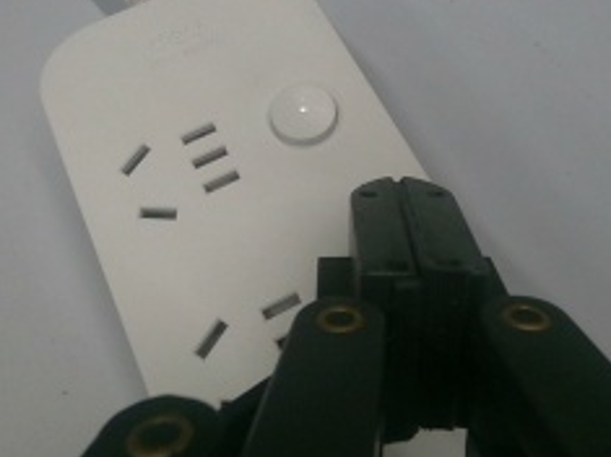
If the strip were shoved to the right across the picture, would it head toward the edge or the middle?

the middle

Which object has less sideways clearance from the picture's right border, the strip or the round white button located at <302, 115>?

the round white button

